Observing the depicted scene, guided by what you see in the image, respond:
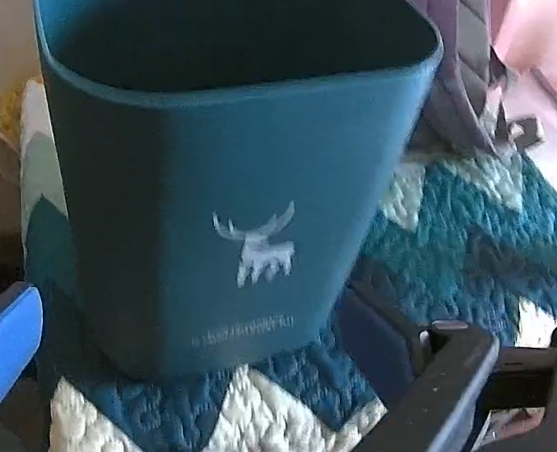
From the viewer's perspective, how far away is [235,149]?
0.294 meters

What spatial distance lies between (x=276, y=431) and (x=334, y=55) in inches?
11.78

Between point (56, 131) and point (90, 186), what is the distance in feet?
0.113

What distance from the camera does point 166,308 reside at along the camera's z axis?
1.278ft

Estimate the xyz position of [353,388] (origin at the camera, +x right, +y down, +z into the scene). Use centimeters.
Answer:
(6.5, 13.7, 50.9)

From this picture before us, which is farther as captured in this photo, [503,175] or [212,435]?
[503,175]

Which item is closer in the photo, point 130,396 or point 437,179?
point 130,396

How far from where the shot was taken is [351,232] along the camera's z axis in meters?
0.398

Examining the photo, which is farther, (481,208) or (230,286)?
(481,208)

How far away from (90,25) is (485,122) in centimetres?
48.6

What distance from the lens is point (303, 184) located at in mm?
334

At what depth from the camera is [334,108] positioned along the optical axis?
11.76 inches

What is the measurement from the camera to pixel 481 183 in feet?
2.302

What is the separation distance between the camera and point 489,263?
624 millimetres

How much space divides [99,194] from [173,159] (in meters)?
0.054

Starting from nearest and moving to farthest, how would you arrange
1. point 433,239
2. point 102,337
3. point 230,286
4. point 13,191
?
point 230,286
point 102,337
point 433,239
point 13,191

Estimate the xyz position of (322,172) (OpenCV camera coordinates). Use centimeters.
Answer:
(2.4, -2.9, 33.2)

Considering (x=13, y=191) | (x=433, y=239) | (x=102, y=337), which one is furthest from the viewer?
(x=13, y=191)

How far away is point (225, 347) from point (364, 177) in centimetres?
17.7

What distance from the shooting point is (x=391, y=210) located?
0.655m

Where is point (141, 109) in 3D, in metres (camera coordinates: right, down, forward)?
(-0.060, -0.050, 0.262)

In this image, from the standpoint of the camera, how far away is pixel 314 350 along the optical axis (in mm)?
525

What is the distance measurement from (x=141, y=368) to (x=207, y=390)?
5.8 cm
